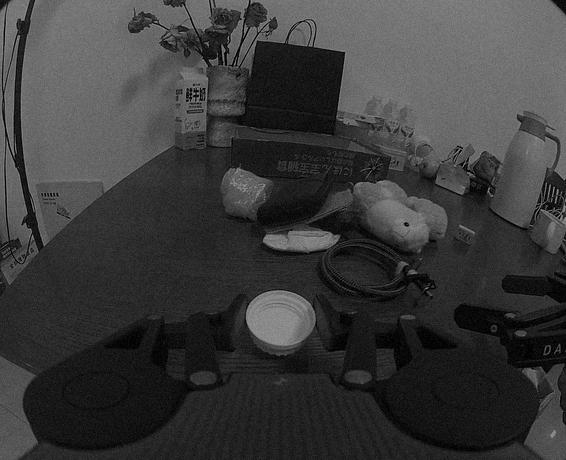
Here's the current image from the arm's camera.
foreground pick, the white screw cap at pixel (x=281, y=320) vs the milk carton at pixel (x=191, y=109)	The white screw cap
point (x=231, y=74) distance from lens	62.0 cm
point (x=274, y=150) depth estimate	47.5 cm
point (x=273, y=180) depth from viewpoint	48.9 cm
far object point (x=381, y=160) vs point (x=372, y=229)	Point (x=381, y=160)
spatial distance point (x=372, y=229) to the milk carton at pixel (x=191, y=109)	57.9 cm
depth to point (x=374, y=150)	58.3 cm
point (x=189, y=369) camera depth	6.2 cm
